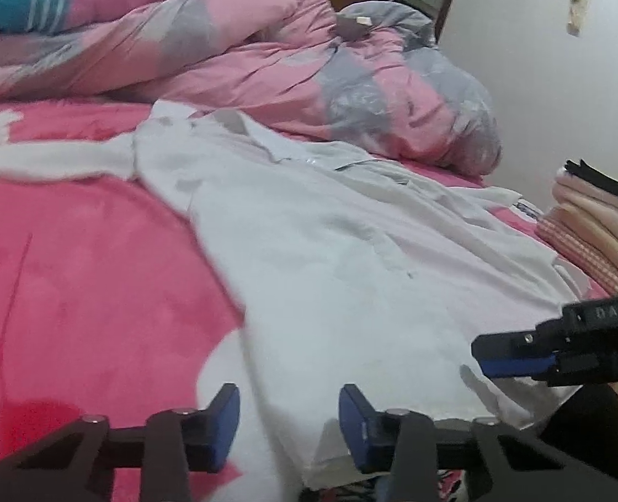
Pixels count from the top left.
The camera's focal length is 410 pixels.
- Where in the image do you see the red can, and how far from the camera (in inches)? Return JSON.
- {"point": null, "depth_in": null}
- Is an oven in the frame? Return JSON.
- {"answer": false}
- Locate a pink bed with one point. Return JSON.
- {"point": [27, 278]}
